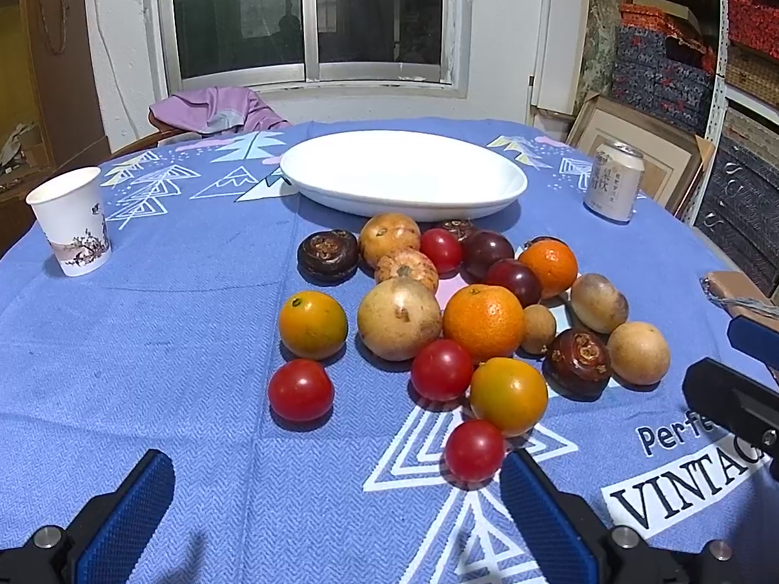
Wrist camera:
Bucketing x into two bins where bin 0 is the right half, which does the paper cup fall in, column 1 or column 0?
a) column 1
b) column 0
a
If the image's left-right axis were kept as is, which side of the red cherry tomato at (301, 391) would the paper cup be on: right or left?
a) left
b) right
a
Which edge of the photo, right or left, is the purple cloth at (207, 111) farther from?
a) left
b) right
b
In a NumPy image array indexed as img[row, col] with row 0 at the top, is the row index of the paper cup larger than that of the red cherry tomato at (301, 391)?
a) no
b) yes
a
